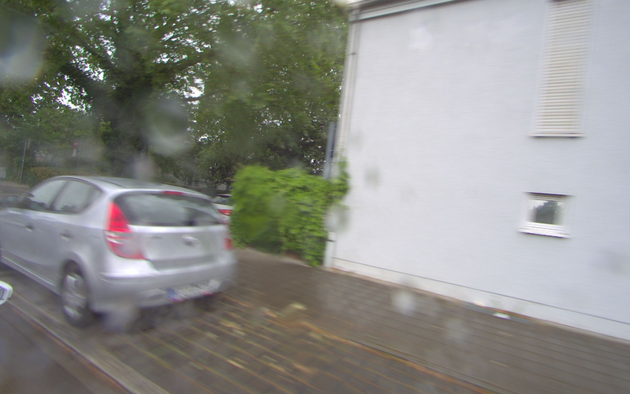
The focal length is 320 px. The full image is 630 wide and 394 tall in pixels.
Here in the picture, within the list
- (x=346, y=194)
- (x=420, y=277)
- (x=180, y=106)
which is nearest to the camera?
(x=420, y=277)

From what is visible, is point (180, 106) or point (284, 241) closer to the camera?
point (284, 241)

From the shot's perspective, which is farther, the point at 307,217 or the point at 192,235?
the point at 307,217

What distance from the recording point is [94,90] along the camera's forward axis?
44.2 feet

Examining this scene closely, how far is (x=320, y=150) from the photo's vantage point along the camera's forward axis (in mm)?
25376

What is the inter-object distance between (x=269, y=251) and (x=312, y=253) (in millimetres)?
1352

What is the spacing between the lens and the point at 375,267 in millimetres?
6769

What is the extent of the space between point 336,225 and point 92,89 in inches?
492

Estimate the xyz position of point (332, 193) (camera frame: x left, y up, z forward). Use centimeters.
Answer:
(-35, 26, 721)

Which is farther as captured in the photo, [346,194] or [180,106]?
[180,106]

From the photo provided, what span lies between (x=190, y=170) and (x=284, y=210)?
3985cm

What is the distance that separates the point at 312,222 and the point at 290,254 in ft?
3.73

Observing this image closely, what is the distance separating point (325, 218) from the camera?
7268 millimetres

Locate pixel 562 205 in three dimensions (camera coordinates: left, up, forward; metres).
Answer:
(-4.02, 0.00, 5.28)

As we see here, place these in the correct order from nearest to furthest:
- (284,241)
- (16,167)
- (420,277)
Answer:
(420,277) < (284,241) < (16,167)

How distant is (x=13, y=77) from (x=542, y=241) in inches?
781

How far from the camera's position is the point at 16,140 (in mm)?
24456

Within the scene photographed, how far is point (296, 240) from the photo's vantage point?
306 inches

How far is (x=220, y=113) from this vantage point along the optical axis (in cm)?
892

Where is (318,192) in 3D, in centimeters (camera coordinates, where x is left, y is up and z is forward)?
(-5, 28, 740)

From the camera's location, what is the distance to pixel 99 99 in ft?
43.9

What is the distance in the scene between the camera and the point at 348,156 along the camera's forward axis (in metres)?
7.24

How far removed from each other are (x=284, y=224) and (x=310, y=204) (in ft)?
2.79
